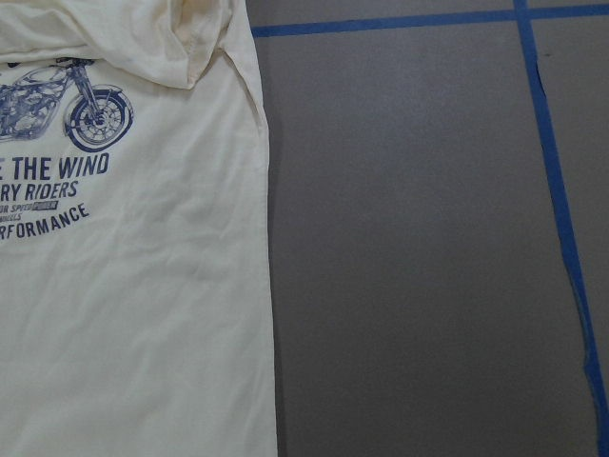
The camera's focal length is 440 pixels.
Operator: quick q: the spot at (581,69) under 200 millimetres from the cam? Return a boolean.
Robot: false
Operator: Find the distance between the spot at (68,136) and the camera. Measure in millimetres. Number only.
Robot: 328
Operator: Estimate depth: the spot at (43,327). Measure in millimetres. Number only.
Robot: 286
Operator: How far is the spot at (68,136) to the spot at (222,221) (millimetres)? Number only.
Robot: 138
